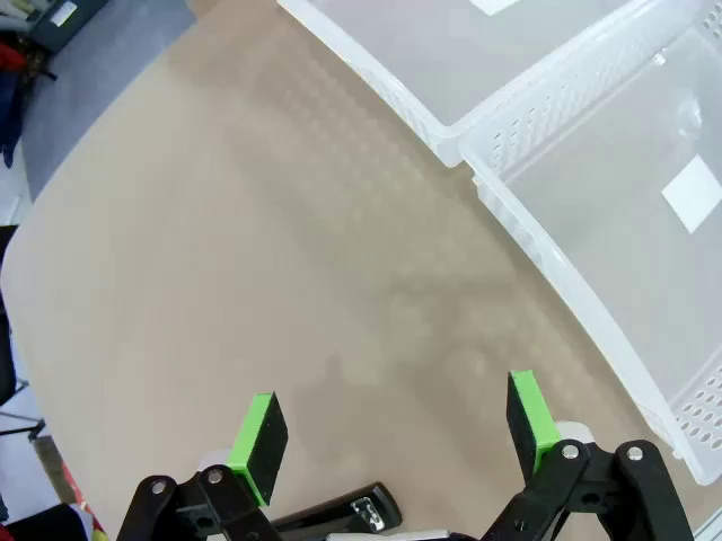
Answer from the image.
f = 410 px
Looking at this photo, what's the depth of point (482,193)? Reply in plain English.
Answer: The depth is 21.9 cm.
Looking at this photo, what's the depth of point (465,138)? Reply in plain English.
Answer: The depth is 17.6 cm.
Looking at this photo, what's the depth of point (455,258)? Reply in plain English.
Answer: The depth is 24.3 cm.
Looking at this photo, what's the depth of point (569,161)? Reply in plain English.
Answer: The depth is 23.1 cm.
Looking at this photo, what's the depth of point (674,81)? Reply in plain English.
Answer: The depth is 21.7 cm.
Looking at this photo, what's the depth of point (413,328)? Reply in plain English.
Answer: The depth is 24.4 cm.
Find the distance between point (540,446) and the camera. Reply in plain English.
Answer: Approximately 9.4 cm.
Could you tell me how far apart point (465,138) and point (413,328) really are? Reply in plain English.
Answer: 11.8 cm or so.
